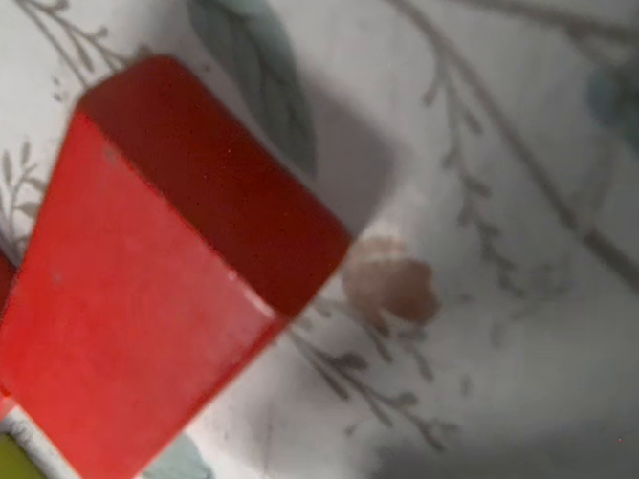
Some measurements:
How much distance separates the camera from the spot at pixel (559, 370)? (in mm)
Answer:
Approximately 67 mm.
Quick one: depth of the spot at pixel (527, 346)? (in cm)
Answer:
That's 7 cm.
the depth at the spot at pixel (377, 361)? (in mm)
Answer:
79 mm.
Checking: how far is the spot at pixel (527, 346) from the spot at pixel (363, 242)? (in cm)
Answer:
Roughly 2 cm in a straight line.
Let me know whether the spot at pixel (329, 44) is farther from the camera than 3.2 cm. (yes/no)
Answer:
Yes
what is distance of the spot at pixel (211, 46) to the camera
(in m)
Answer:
The depth is 0.07 m.
